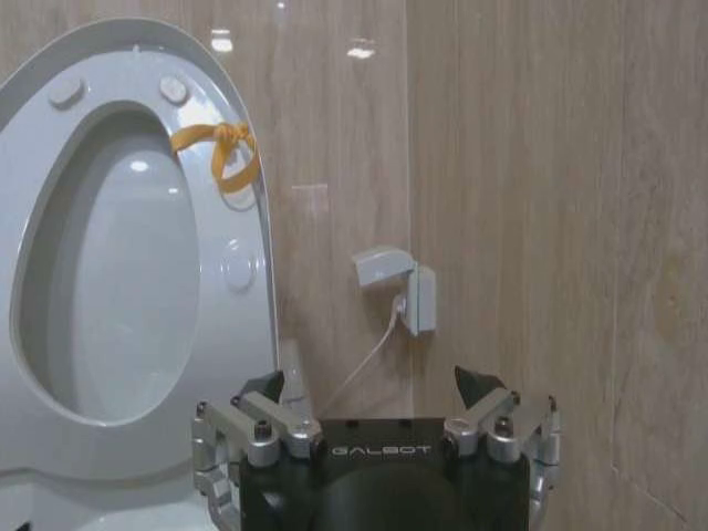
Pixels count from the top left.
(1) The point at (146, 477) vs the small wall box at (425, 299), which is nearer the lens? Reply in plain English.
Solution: It looks like the point at (146, 477) is nearer.
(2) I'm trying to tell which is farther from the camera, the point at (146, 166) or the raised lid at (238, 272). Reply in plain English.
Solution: My answer is the point at (146, 166).
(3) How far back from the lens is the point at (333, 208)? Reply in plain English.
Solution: 0.732 metres from the camera.
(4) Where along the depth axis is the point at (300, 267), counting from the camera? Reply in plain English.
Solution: Depth: 0.725 metres.
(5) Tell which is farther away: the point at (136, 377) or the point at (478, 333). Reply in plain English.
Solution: The point at (478, 333), it's more distant.
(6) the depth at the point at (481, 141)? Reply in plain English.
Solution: The camera is 0.517 metres from the point at (481, 141).
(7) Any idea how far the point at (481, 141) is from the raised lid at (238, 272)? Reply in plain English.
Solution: ~0.365 metres
